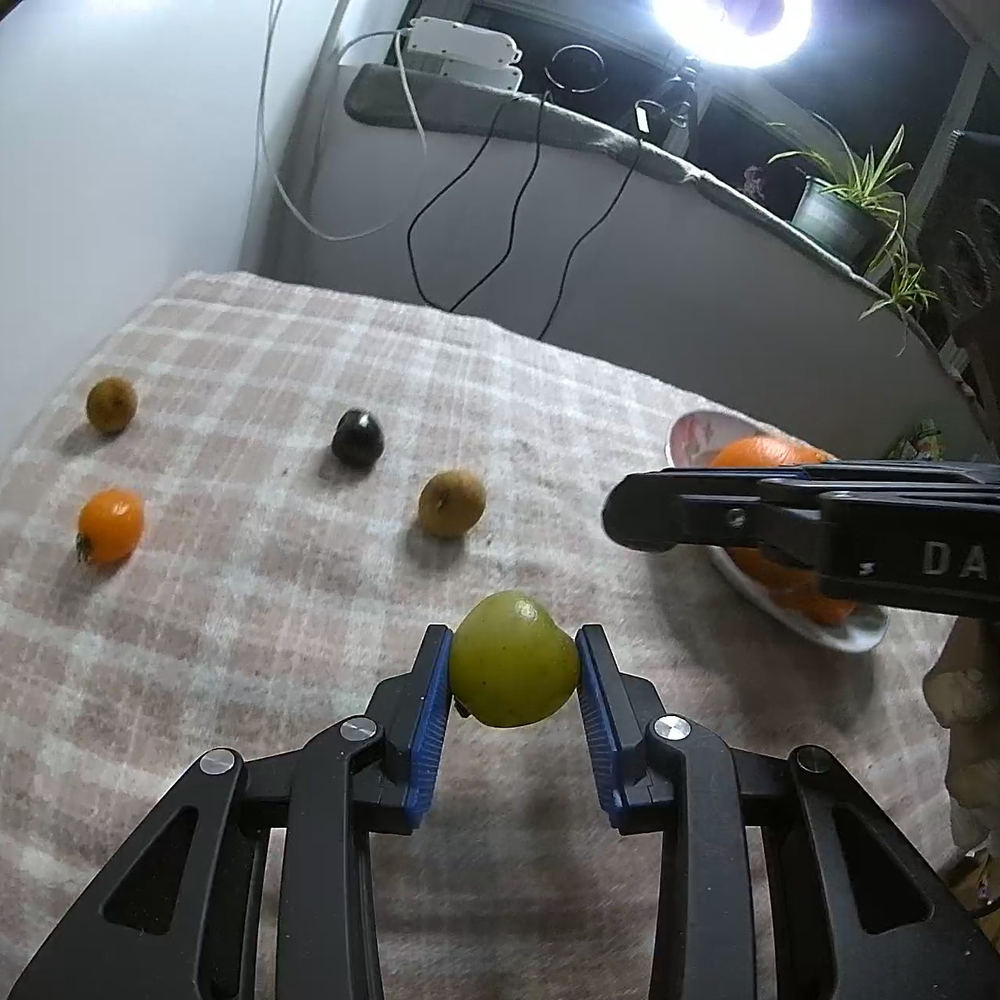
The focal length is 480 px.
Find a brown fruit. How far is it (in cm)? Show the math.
Location: (451, 503)
Edges: (449, 540), (454, 469)
Size in the image = sqrt((454 - 449)^2 + (540 - 469)^2) = 71 px
Real size: about 2.8 cm
Depth = focal length * real size / size in the image = 480 * 2.8 / 71 = 18.9 cm
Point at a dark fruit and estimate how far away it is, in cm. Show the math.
Location: (358, 440)
Edges: (349, 468), (369, 411)
Size in the image = sqrt((369 - 349)^2 + (468 - 411)^2) = 60 px
Real size: about 2.6 cm
Depth = focal length * real size / size in the image = 480 * 2.6 / 60 = 20.8 cm
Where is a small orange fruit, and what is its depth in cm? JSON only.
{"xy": [110, 526], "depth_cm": 11.9}
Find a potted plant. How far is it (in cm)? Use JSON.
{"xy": [846, 209], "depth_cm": 49.7}
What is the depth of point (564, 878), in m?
0.112
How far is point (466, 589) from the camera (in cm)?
17.9
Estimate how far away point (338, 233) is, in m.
0.488
